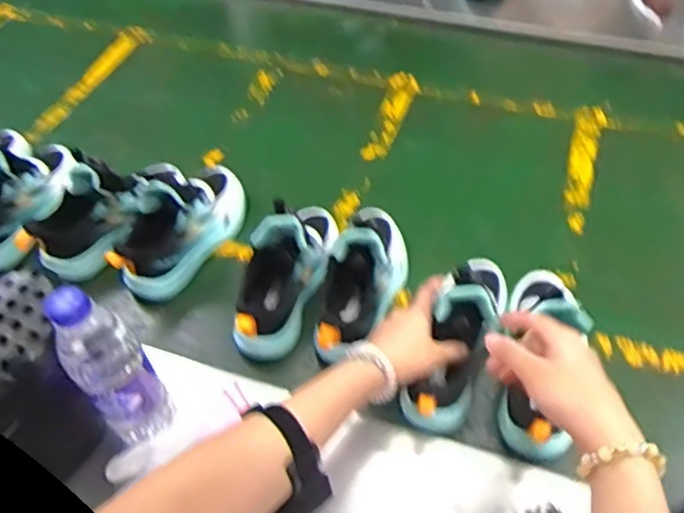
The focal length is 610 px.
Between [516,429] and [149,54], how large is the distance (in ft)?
2.807

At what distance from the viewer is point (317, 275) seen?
2.431 ft

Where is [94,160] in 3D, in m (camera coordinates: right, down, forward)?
(-0.307, -0.119, 0.760)

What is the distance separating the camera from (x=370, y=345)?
588 millimetres

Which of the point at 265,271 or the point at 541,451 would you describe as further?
the point at 265,271

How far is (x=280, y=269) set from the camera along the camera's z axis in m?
0.697

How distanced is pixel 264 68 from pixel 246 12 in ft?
0.874

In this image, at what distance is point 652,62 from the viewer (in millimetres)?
1109

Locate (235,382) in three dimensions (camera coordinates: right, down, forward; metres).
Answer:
(-0.116, 0.137, 0.667)

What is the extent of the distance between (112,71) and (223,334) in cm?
56.4

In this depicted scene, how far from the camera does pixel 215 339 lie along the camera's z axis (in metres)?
0.765

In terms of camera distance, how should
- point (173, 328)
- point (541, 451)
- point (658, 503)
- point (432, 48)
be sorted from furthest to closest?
point (432, 48)
point (173, 328)
point (541, 451)
point (658, 503)

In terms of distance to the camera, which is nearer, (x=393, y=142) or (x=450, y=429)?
(x=450, y=429)

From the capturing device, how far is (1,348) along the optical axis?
1.716ft

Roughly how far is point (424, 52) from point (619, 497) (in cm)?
93.3

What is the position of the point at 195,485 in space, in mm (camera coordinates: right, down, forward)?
(-104, 162, 434)

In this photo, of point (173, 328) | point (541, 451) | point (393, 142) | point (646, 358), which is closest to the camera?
point (541, 451)

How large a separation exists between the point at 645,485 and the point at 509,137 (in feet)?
2.176

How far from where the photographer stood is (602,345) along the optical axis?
2.296 ft

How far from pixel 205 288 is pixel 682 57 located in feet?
3.031

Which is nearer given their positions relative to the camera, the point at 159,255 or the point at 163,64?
the point at 159,255

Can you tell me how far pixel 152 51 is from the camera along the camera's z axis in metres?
1.072

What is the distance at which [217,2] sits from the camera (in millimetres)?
1245
